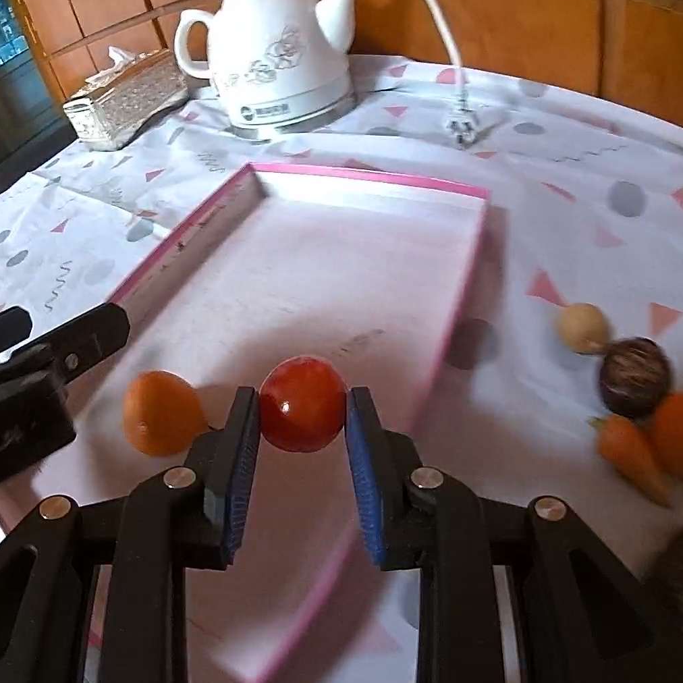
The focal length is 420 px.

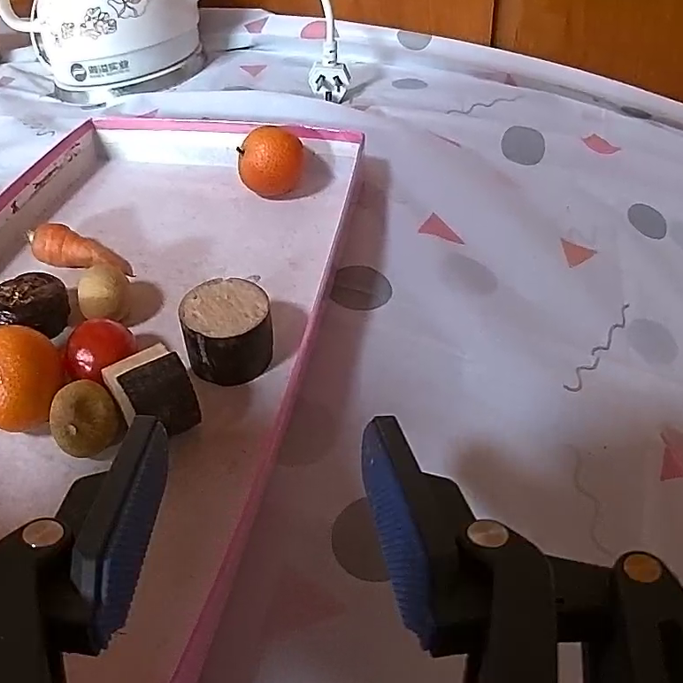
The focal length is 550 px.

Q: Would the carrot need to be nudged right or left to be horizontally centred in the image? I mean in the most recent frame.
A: Right
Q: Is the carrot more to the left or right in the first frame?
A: Right
